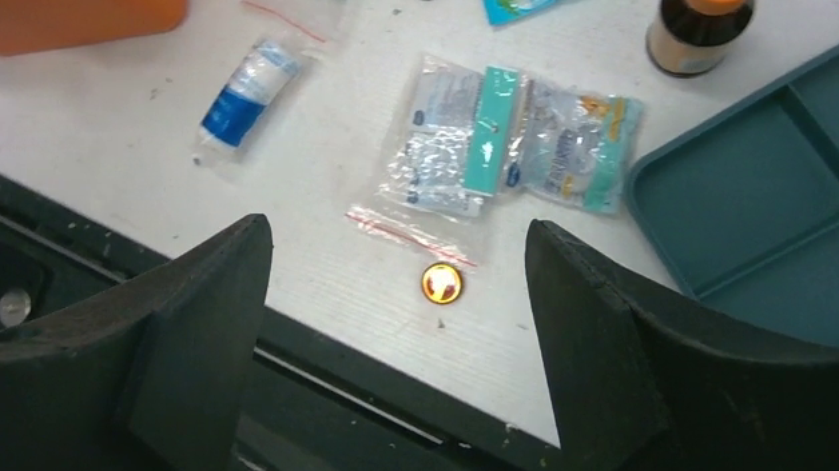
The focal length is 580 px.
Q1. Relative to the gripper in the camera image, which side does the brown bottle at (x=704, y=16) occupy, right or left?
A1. Right

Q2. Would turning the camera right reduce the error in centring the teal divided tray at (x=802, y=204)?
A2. Yes

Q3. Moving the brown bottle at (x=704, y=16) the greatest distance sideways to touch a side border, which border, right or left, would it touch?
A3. Left

